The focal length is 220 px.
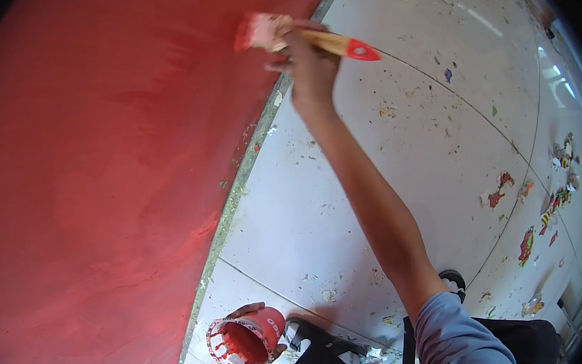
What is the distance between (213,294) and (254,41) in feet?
2.027

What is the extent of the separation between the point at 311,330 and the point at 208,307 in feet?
1.089

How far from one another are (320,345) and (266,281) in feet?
0.693

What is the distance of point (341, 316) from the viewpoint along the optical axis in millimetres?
448

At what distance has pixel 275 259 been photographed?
1.562 ft

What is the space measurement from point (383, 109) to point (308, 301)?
459mm

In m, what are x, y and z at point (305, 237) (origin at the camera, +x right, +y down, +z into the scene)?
(0.032, 0.118, 0.449)

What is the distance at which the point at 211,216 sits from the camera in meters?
0.442

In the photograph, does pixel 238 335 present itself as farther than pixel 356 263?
No

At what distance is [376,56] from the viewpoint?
0.194m

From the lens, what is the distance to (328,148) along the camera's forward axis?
249mm

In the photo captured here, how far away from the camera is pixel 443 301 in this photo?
0.158 meters

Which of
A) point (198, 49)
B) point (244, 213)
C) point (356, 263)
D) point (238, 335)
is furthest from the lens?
point (244, 213)

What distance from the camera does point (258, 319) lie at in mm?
236

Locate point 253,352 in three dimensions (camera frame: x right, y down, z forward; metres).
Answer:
(-0.053, 0.252, 0.245)

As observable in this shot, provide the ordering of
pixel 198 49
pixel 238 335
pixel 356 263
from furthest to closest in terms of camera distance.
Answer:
pixel 356 263 → pixel 238 335 → pixel 198 49

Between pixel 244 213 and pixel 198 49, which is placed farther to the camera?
pixel 244 213

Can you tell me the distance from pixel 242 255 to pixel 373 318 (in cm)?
36.5

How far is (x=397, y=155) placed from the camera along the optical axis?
381 mm

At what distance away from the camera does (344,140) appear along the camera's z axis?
0.234 m

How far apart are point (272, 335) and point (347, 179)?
0.219m

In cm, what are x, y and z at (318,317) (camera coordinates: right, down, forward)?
(7.4, 33.9, 46.8)
